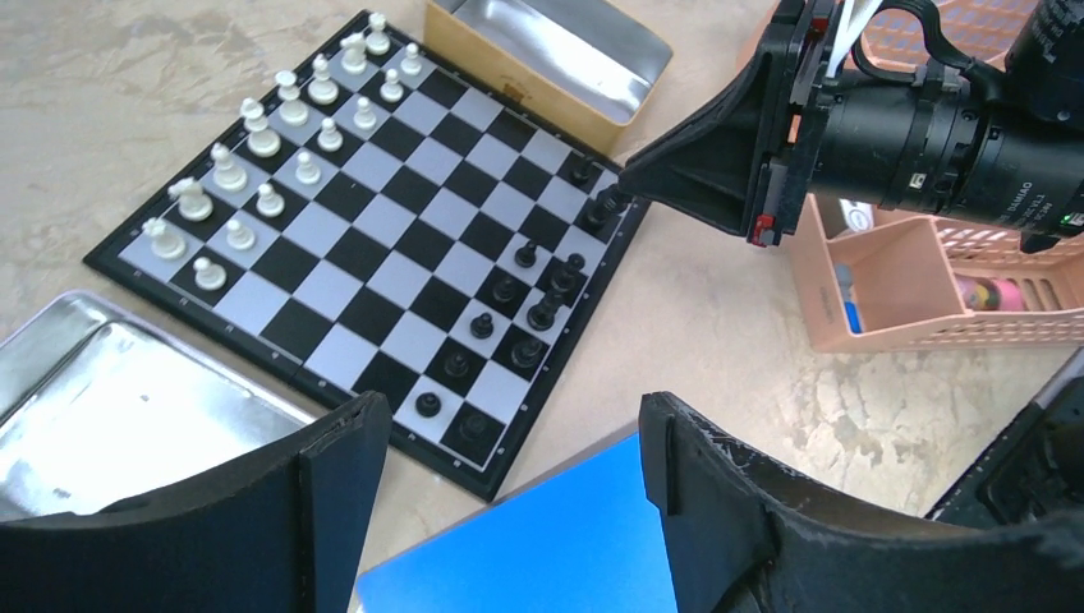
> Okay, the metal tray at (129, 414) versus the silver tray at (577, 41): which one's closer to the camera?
The metal tray.
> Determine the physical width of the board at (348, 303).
0.282 m.
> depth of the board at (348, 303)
0.352 m.
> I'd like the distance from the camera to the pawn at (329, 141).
0.384 m.
